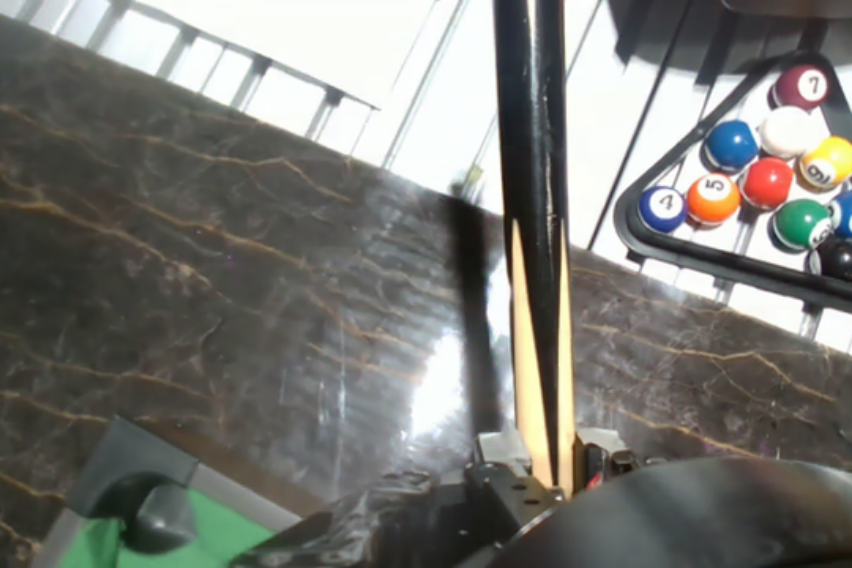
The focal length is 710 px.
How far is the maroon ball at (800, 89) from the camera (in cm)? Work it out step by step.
Actual span ≈ 2.2 cm
Endpoints: (797, 106), (805, 64)
Span in pixels = √((805 − 797)² + (106 − 64)²) = 43 px
Distance = focal length × actual span / span in pixels = 710 × 2.2 / 43 = 36.3 cm
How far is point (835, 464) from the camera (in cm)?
34.1
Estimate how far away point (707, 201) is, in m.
0.351
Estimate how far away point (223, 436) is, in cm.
34.7
